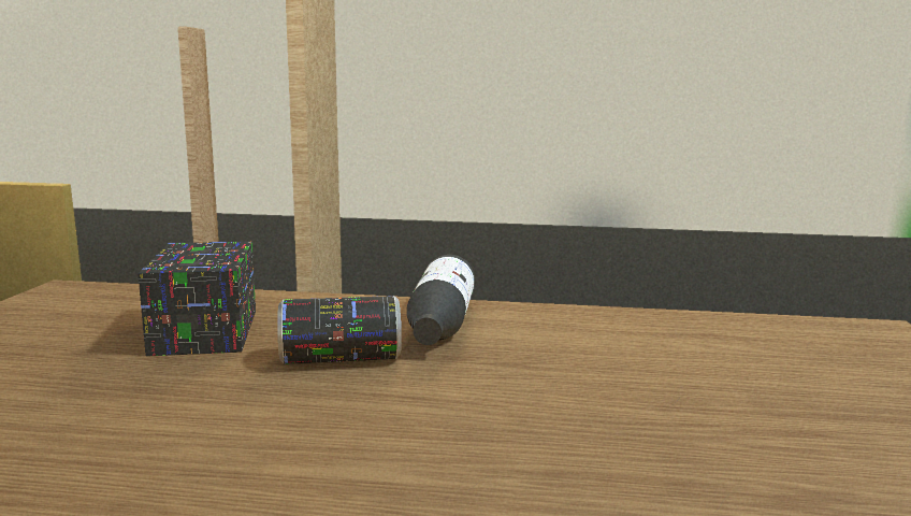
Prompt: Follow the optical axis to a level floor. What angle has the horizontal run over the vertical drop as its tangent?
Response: Approx. 76°.

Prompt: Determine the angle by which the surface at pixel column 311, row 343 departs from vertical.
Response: Approx. 4°.

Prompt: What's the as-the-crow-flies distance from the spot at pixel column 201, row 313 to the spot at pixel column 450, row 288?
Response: Approx. 26.6 cm.

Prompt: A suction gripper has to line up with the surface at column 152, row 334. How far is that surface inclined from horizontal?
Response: Approx. 90°.

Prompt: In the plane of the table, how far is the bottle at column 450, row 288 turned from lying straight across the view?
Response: Approx. 84°.

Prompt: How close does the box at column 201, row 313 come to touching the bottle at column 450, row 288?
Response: Approx. 17.8 cm.

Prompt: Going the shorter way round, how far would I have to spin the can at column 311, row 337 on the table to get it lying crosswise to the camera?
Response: Approx. 9°.

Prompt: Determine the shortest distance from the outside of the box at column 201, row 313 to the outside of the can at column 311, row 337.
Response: Approx. 4.4 cm.

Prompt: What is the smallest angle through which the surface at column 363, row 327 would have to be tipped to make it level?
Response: Approx. 69°.

